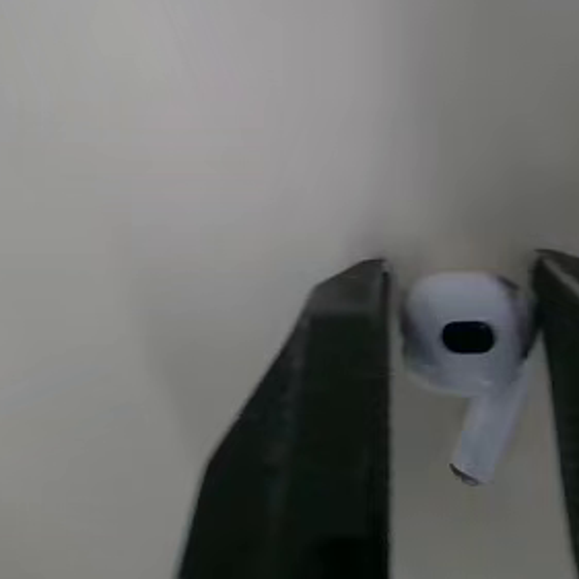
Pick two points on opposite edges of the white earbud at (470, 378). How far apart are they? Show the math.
Real size: about 1.4 cm
Endpoints: (415, 378), (528, 378)
Size in the image = 528 - 415 = 113 px
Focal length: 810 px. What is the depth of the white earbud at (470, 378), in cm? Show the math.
Distance = focal length * real size / size in the image = 810 * 1.4 / 113 = 10.0 cm
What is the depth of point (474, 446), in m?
0.10
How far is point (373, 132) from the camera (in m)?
0.10
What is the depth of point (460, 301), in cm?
9.2
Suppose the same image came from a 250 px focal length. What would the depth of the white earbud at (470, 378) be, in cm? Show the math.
Distance = focal length * real size / size in the image = 250 * 1.4 / 113 = 3.1 cm
